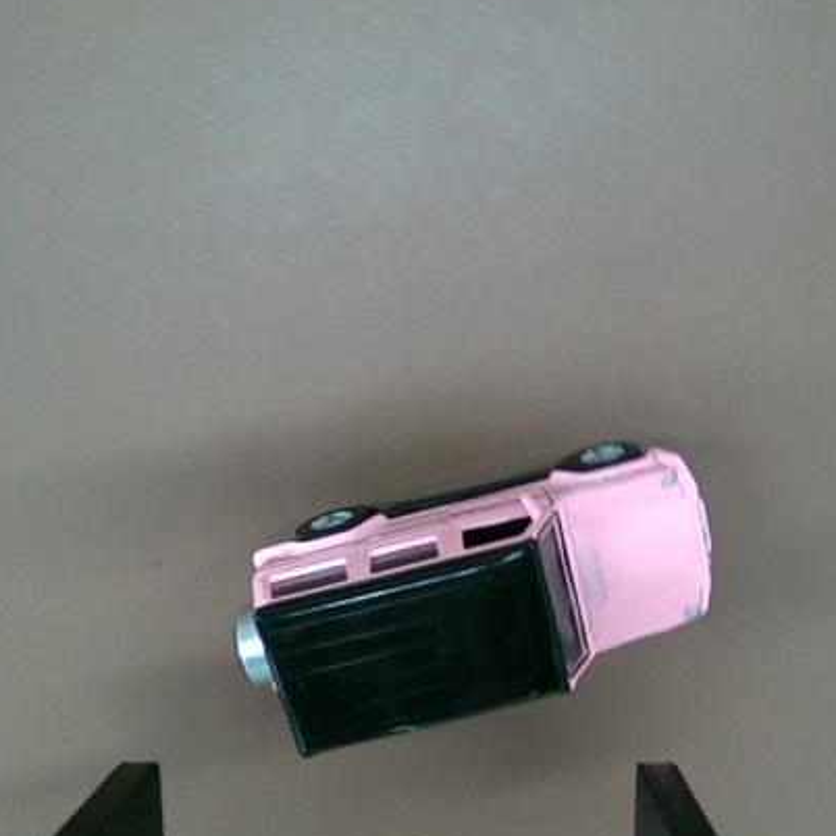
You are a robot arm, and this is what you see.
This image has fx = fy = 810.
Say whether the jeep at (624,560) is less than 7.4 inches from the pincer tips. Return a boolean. true
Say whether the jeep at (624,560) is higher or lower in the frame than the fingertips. higher
